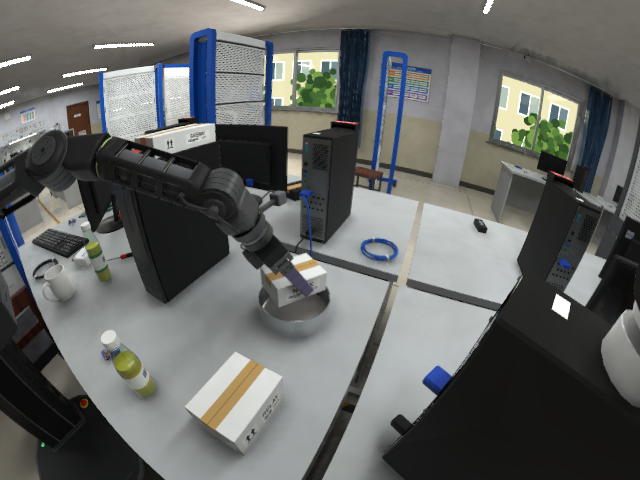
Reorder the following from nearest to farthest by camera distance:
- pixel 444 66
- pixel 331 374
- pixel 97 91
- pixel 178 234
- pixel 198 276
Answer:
pixel 331 374, pixel 178 234, pixel 198 276, pixel 444 66, pixel 97 91

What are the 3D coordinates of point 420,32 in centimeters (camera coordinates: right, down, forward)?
(174.6, -360.5, 341.6)

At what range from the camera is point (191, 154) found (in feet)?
1.906

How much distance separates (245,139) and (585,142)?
549.3 centimetres

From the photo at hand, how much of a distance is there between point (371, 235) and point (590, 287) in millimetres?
1062

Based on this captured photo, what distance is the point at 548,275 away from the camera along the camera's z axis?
1.987ft

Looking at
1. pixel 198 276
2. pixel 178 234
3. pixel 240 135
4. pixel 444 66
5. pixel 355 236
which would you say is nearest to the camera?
pixel 178 234

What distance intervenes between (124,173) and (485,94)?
16.564 feet

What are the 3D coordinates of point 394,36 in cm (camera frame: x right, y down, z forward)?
(132.0, -360.5, 363.4)

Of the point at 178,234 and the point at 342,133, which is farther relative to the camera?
the point at 342,133

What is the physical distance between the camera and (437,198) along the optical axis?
12.070 ft

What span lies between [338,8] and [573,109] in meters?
16.773

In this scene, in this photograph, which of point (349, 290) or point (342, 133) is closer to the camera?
point (349, 290)

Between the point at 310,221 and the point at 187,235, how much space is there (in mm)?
411

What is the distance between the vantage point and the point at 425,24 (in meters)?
2.948

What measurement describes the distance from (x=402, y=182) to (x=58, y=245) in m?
4.363

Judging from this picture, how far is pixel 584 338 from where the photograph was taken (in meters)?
0.124

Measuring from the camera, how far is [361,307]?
67.2cm

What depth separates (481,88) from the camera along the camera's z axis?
3.462 meters

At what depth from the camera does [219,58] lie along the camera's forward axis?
5.945 feet

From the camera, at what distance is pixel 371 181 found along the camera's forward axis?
3.142m

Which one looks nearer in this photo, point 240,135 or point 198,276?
point 198,276

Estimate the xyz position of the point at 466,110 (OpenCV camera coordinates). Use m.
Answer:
(2.432, -2.150, 3.603)
